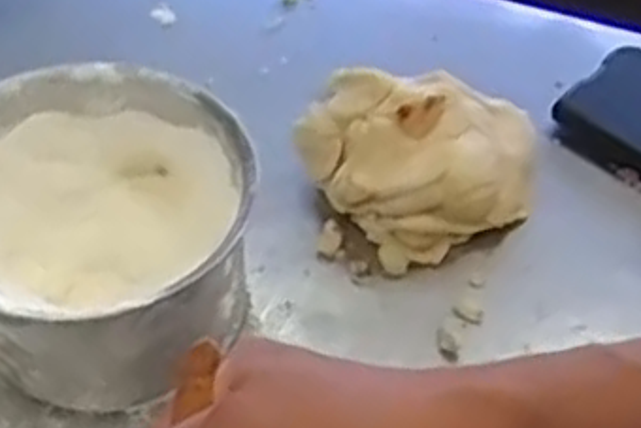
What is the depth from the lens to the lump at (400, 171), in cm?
62.6
